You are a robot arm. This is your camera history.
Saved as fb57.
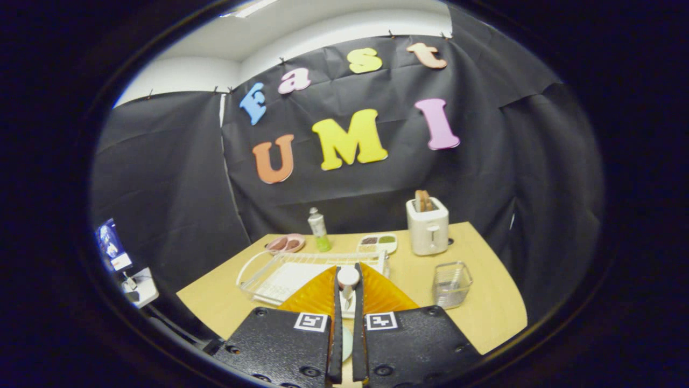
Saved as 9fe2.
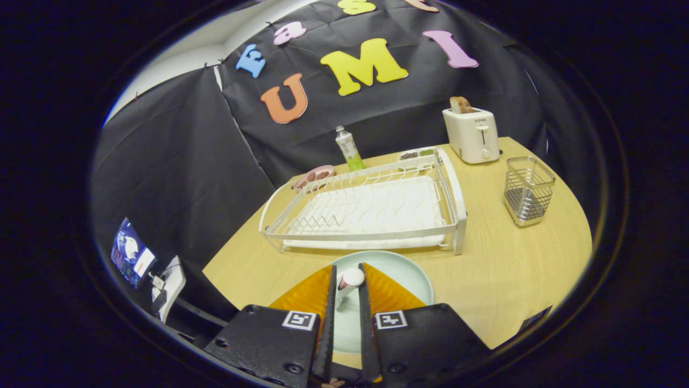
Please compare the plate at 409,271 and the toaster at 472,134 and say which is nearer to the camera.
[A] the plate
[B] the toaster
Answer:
A
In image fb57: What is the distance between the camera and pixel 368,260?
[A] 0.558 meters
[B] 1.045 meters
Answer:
A
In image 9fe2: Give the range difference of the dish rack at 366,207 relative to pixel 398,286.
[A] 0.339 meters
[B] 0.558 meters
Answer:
A
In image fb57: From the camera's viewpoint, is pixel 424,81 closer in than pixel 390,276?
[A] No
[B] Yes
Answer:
A
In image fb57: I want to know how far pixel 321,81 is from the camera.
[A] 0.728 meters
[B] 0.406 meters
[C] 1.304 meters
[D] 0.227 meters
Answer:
A
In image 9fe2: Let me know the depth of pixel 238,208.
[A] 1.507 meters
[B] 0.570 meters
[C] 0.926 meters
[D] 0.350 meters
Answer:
C
